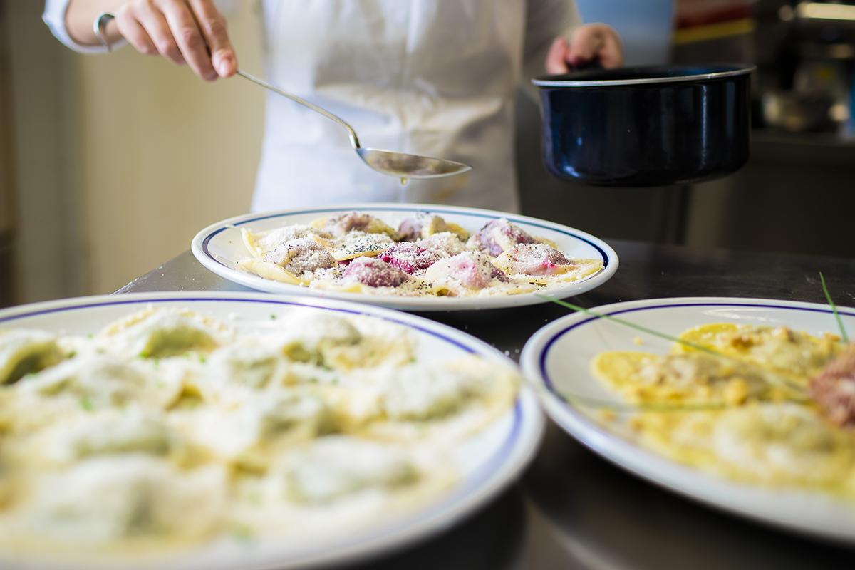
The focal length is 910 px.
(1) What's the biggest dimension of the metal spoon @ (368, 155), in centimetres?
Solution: Roughly 32.8 cm at its longest.
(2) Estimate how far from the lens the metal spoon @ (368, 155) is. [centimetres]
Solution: 76.0 cm.
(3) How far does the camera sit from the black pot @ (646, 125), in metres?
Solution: 0.618 m, roughly.
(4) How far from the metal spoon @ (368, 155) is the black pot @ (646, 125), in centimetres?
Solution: roughly 24.3 cm
